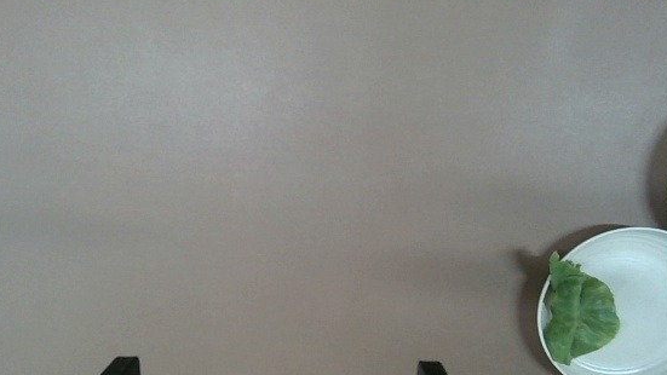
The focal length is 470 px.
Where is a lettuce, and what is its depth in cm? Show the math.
Position in the image: (580, 315)
Edges: (548, 309), (615, 309)
Size in the image = 615 - 548 = 67 px
Real size ~ 7.5 cm
Depth = focal length * real size / size in the image = 470 * 7.5 / 67 = 52.6 cm
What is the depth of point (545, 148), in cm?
52.3
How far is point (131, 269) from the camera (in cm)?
59.7
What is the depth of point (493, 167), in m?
0.53
